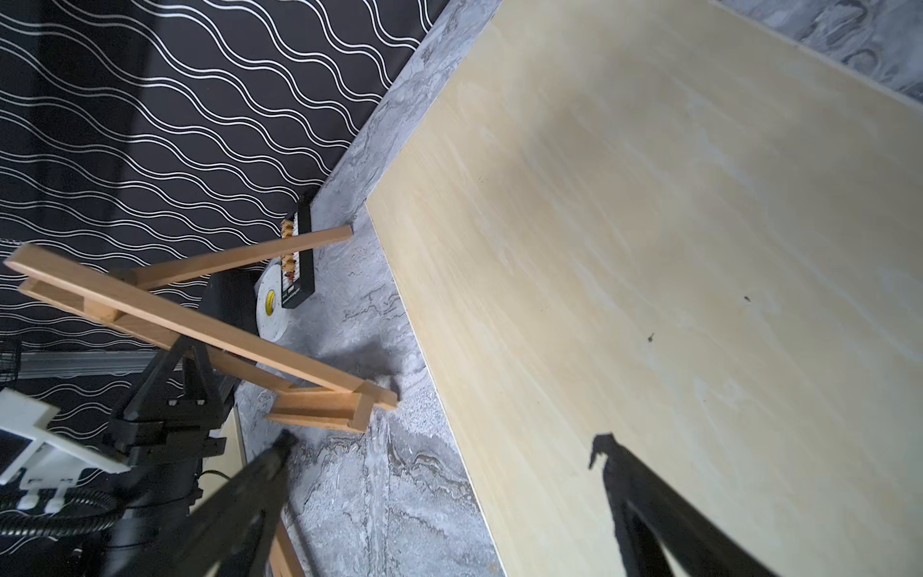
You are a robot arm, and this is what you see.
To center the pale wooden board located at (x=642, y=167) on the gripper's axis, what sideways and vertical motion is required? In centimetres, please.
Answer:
Right 12.3 cm / up 5.8 cm.
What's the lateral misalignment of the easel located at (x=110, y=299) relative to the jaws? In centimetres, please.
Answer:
Left 22.5 cm.
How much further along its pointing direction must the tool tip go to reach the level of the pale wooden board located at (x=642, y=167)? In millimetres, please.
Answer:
152 mm.
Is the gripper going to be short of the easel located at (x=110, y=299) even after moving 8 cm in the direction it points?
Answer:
Yes.
